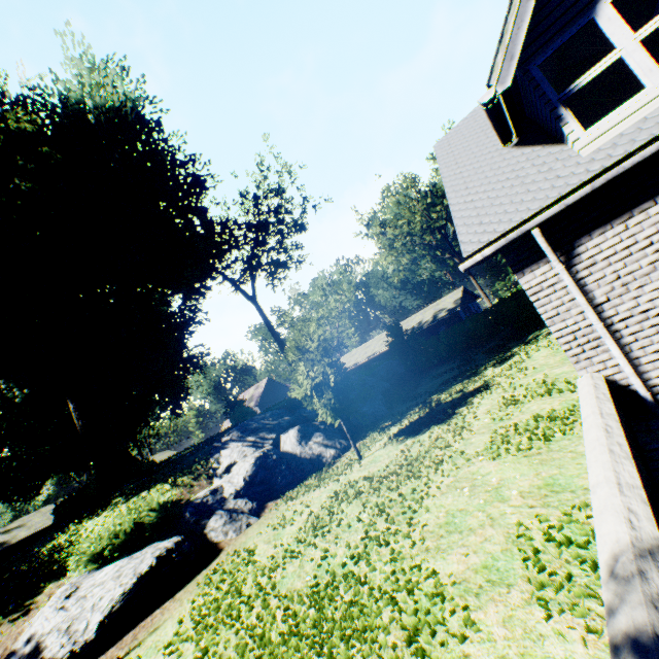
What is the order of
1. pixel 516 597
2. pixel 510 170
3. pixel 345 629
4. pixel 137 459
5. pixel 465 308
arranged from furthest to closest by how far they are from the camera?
1. pixel 465 308
2. pixel 137 459
3. pixel 510 170
4. pixel 345 629
5. pixel 516 597

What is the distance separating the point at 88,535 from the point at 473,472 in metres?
13.0

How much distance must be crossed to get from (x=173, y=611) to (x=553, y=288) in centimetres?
988

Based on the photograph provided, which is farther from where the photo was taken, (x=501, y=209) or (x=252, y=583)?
(x=252, y=583)

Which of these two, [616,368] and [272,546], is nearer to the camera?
[616,368]

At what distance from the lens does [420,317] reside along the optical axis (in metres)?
41.6

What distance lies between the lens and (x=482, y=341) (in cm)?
2652

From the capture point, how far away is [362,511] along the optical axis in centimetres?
696

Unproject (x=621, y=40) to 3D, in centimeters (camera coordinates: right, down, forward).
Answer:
(410, -406, 463)

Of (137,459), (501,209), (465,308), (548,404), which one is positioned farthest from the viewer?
(465,308)

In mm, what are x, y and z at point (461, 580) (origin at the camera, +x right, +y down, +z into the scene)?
(1499, 2840, 3732)

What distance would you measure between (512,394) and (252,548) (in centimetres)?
794

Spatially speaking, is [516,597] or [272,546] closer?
[516,597]

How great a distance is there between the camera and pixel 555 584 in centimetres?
311

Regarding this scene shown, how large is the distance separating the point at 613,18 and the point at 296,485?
1371 centimetres

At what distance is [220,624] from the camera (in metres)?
5.59

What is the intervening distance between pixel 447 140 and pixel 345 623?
11.8 m

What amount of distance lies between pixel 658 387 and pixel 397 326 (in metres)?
22.8

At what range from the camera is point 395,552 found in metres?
4.91

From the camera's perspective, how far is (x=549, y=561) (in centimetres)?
334

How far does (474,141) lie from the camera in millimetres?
8578

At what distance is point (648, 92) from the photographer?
15.0 feet

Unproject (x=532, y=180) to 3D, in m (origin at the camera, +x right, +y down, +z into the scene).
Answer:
(3.50, -2.56, 5.67)
